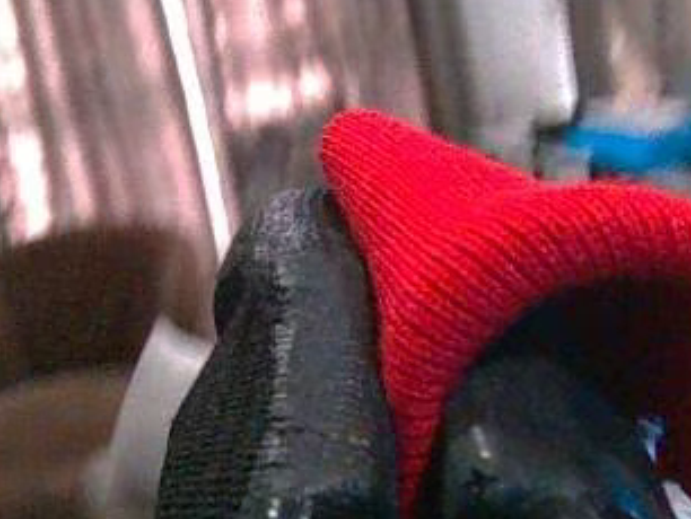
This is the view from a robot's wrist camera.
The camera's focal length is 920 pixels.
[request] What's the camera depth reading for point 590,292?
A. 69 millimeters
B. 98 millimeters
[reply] A.
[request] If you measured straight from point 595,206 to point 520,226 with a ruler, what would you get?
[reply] 5 millimeters
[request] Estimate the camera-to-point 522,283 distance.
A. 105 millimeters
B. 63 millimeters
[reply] B.
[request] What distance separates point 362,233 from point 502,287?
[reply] 17 millimeters
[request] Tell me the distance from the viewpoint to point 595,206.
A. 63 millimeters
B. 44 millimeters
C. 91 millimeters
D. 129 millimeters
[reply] A.
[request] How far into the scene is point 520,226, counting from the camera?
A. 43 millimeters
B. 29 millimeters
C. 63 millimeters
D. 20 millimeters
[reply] C.
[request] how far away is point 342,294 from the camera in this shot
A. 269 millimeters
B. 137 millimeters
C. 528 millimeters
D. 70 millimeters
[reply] D.
